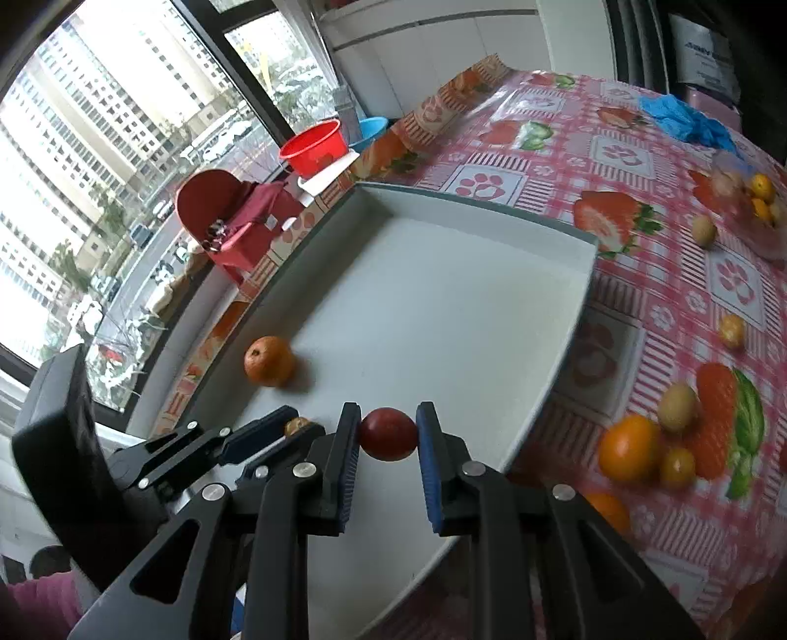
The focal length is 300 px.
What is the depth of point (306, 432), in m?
0.160
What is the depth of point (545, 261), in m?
0.185
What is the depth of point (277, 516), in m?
0.060
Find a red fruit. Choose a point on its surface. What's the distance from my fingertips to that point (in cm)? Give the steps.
Where the fingertips would meet: at (388, 420), depth ≈ 12.9 cm
Red fruit: at (389, 434), depth ≈ 11.2 cm
Forward = object depth − fingertip depth = 11.2 − 12.9 = -1.7 cm
Right of the fingertips ≈ 0.0 cm
Down from the fingertips ≈ 0.1 cm
Distance = √(forward² + right² + down²) = √((-1.7)² + 0.0² + 0.1²) = 1.7 cm
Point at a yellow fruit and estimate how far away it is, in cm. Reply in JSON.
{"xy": [629, 447], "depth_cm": 9.7}
